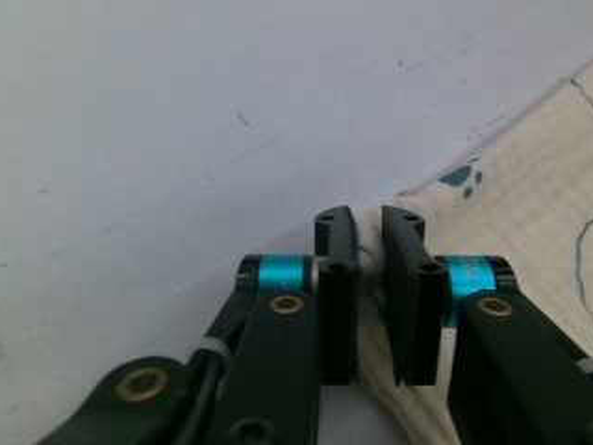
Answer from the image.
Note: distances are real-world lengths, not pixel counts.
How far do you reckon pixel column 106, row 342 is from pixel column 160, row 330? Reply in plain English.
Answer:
It's about 1.2 cm.
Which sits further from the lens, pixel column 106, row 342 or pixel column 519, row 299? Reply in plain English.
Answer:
The farther one is pixel column 106, row 342.
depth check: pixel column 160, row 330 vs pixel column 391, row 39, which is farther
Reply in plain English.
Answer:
Pixel column 391, row 39, by depth.
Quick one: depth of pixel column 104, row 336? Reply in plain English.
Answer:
10.0 cm from the camera.
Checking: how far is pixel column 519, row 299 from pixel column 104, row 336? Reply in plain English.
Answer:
I'd say 9.3 cm.
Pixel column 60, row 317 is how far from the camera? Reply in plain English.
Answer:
Looks like 10.1 cm.
